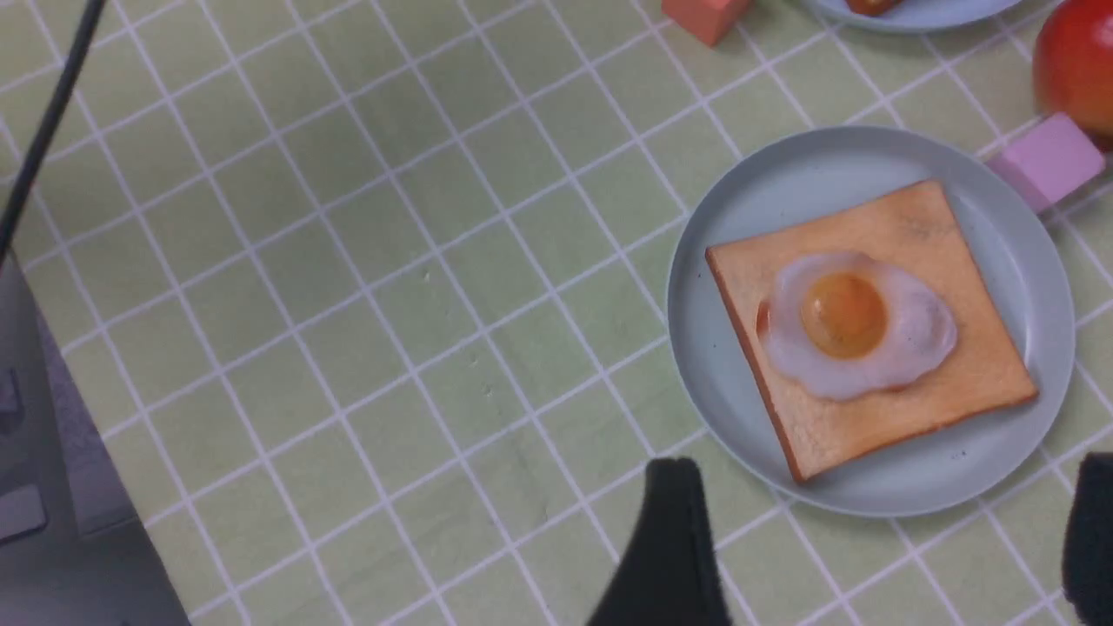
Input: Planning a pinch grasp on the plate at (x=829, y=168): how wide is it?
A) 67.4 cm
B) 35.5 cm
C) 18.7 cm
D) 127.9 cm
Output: C
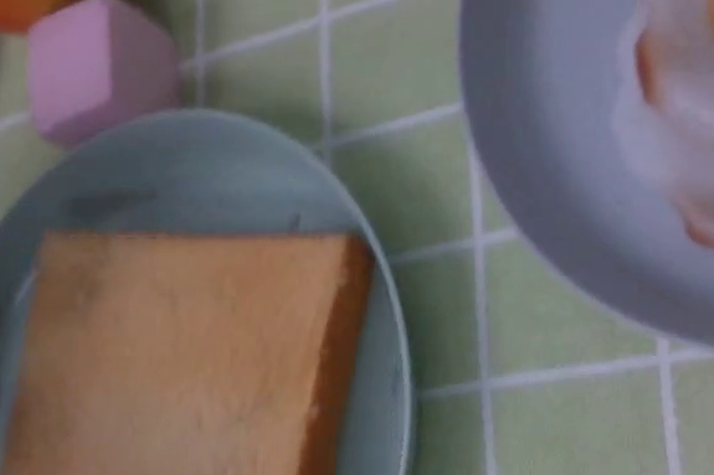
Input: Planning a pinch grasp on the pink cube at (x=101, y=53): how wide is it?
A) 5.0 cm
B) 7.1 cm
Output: A
